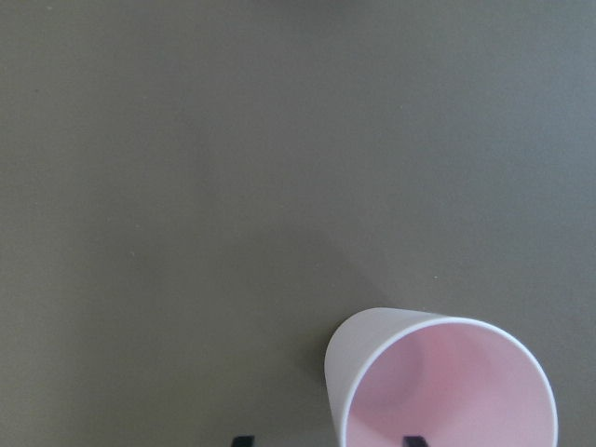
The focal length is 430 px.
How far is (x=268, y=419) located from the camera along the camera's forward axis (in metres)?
0.22

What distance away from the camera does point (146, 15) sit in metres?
0.21

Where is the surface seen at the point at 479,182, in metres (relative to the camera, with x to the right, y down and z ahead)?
(0.098, -0.023, 0.236)

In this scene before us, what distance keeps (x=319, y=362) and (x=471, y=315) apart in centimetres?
8.6

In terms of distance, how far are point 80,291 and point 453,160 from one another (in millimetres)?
203

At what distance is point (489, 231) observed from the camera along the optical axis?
0.24 metres

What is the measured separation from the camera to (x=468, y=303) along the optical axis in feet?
0.77

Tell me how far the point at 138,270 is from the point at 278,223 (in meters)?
0.07

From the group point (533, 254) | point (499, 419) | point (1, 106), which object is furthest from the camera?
point (533, 254)

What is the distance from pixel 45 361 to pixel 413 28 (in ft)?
0.83

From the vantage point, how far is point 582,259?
0.798 ft

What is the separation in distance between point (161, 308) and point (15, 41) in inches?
5.81

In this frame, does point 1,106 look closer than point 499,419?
No

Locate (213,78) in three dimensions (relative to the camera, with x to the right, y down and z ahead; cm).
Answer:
(-4.3, -7.5, 21.9)

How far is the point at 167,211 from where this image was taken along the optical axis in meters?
0.22

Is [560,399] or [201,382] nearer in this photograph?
[201,382]

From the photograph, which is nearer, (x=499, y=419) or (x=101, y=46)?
(x=499, y=419)

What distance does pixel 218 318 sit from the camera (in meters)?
0.22

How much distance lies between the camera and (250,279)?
0.725 feet

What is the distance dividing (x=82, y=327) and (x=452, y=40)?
24.2 cm

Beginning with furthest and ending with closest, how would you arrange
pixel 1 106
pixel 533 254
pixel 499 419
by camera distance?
pixel 533 254
pixel 1 106
pixel 499 419

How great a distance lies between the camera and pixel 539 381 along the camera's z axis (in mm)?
178

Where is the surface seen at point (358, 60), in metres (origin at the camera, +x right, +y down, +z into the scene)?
(0.031, -0.087, 0.228)
